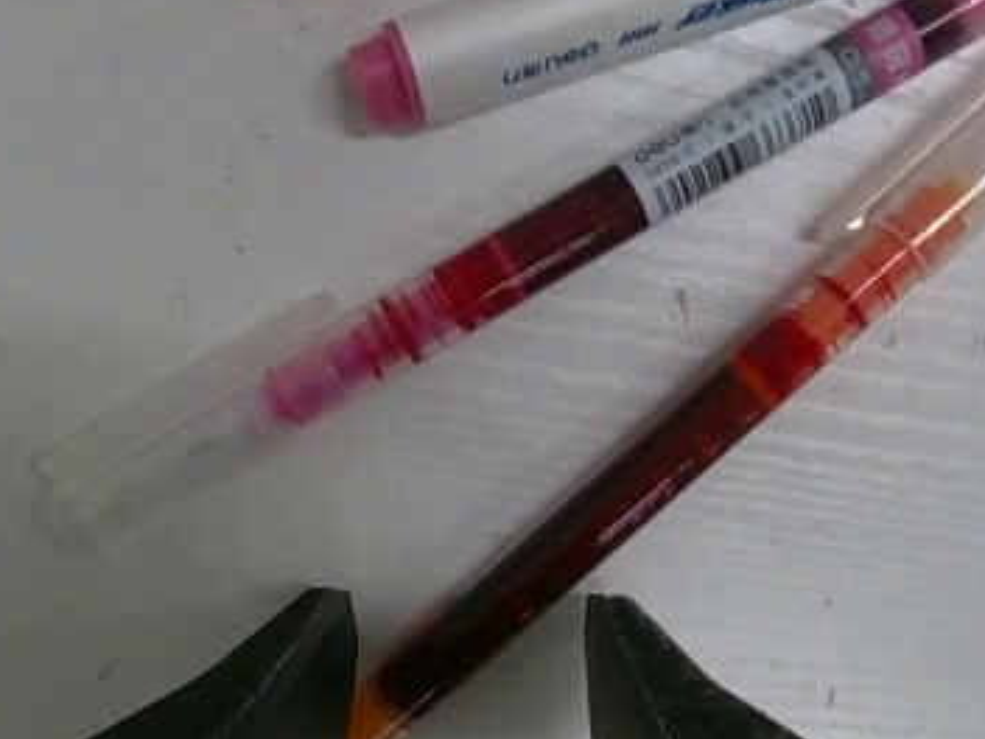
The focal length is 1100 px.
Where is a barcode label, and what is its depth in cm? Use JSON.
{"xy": [796, 102], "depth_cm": 14.0}
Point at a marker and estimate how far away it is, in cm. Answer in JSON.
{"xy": [465, 57], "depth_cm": 13.5}
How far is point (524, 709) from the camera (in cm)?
15.8
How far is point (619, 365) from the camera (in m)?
0.148
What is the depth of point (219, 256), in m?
0.140
